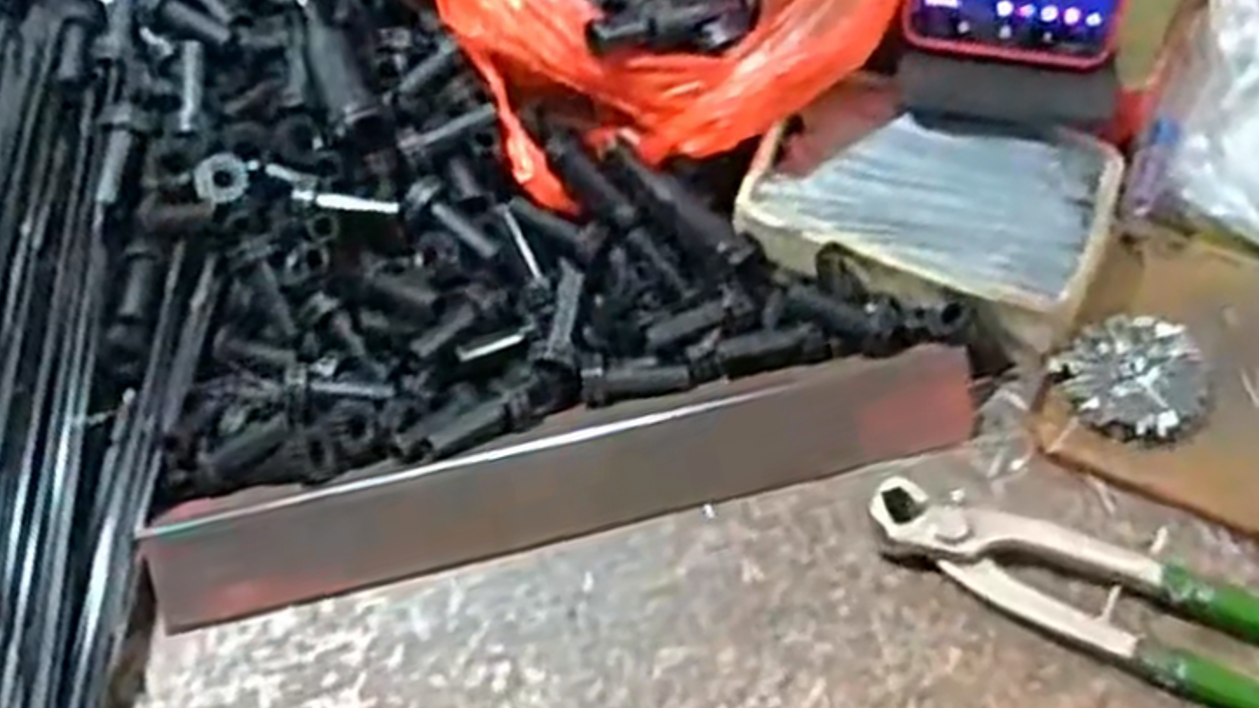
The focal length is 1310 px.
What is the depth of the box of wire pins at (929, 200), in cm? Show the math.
Edge pixels: (762, 141), (1101, 266)
True span: about 13.6 cm
Apparent span = sqrt((1101 - 762)^2 + (266 - 141)^2) = 361 px
Depth = focal length * true span / apparent span = 1310 * 13.6 / 361 = 49.4 cm
